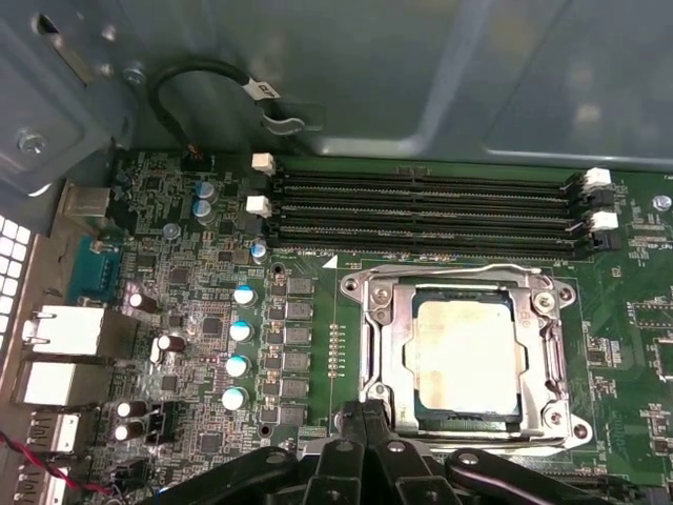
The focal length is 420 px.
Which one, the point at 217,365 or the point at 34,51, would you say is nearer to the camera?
the point at 34,51

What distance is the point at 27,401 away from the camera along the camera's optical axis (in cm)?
14.0

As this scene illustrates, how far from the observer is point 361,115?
0.582ft

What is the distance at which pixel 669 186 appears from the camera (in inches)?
7.83

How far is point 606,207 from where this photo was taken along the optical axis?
0.583 feet

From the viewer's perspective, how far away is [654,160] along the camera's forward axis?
0.637 ft

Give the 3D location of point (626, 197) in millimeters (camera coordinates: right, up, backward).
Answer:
(139, 28, -197)

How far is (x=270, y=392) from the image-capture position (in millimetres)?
167

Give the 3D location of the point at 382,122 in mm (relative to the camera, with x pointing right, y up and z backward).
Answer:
(21, 58, -182)

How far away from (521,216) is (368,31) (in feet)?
0.357

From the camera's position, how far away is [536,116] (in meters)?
0.168

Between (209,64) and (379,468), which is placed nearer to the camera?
(379,468)

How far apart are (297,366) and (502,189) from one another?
0.122 meters

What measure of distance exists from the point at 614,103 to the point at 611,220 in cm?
4.6

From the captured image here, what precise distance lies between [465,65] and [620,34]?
46mm

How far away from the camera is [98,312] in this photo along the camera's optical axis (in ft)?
0.487
